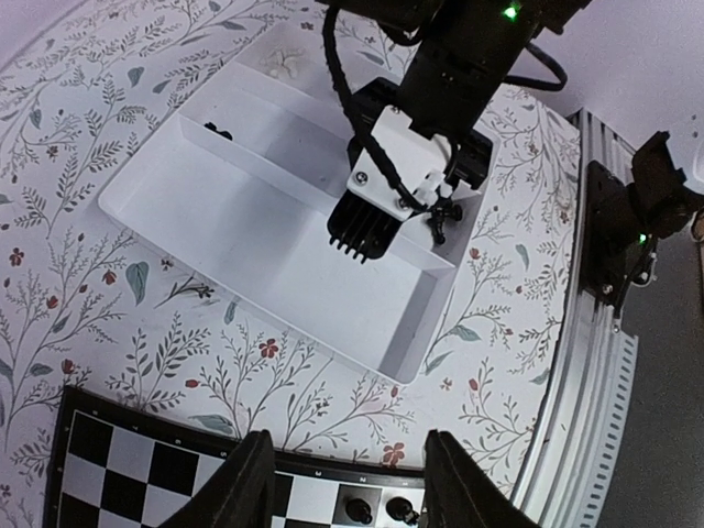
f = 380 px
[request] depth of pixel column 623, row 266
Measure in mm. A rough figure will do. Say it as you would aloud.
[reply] Three hundred sixty-nine millimetres
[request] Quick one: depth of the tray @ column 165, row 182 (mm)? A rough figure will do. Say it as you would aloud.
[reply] Two hundred eighty-six millimetres
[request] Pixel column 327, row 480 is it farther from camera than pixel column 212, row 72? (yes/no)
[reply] No
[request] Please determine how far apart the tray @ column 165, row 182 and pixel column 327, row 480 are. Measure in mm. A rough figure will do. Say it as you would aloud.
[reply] Two hundred sixty-three millimetres
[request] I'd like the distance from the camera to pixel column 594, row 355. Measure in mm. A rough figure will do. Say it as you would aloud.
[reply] Three hundred twenty-six millimetres
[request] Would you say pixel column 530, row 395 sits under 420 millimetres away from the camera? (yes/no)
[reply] Yes
